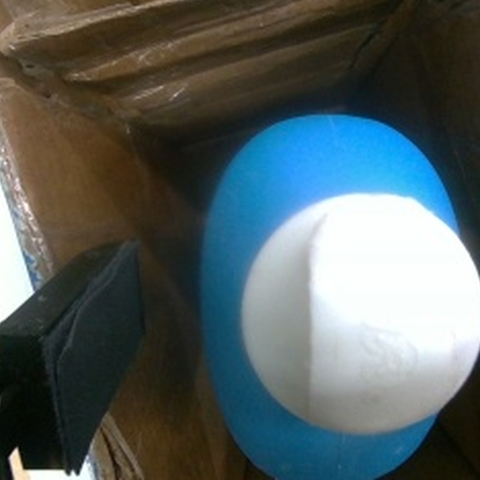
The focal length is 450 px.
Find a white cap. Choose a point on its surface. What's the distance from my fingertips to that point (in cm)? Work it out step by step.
Where the fingertips would meet: pixel (303, 263), depth ≈ 11.4 cm
White cap: pixel (362, 310), depth ≈ 5.2 cm
Ahead = object depth − fingertip depth = 5.2 − 11.4 = -6.2 cm
Right of the fingertips ≈ 0.2 cm
Down from the fingertips ≈ 0.1 cm
Straight-line distance = √(ahead² + right² + down²) = √((-6.2)² + 0.2² + 0.1²) = 6.2 cm
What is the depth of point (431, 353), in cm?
5.2
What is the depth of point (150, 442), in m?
0.109
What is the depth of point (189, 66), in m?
0.129
